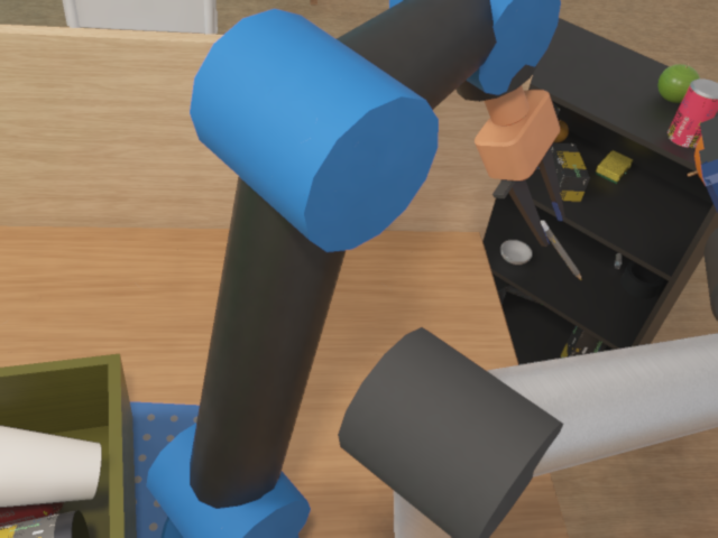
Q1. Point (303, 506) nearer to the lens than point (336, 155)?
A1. no

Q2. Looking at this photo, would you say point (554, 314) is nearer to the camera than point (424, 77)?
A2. no

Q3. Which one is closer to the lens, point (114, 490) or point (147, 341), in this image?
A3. point (114, 490)

